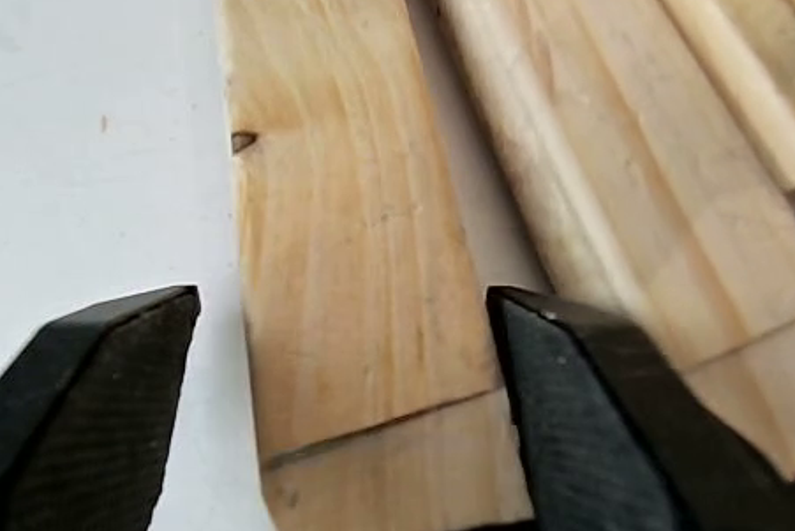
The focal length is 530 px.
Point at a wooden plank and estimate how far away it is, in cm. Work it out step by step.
Position in the image: (654, 214)
Edge pixels: (497, 148), (677, 34)
Apparent span = √((677 − 497)² + (148 − 34)²) = 213 px
True span ≈ 4.1 cm
Depth = focal length × true span / apparent span = 530 × 4.1 / 213 = 10.2 cm
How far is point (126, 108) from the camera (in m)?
0.120
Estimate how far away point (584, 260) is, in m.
0.095
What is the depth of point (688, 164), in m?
0.096
